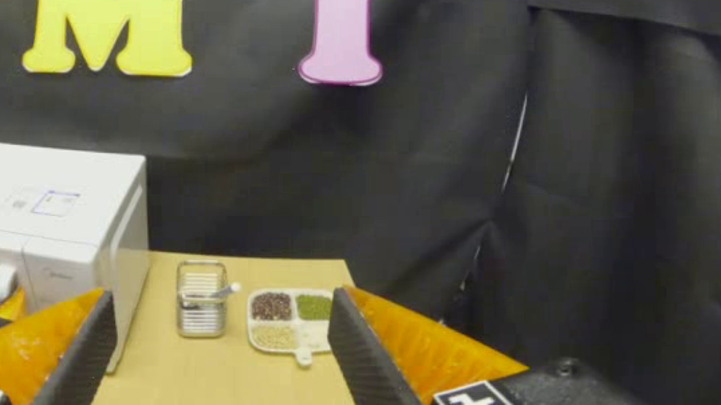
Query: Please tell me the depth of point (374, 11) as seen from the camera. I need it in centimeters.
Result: 77.0 centimeters
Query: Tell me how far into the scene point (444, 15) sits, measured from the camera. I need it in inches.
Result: 32.1 inches
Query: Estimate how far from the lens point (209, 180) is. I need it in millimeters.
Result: 846 millimeters
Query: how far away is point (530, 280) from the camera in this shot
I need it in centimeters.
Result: 102.3 centimeters
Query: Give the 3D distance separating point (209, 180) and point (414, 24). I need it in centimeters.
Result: 56.4 centimeters
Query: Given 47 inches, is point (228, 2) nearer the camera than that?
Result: yes
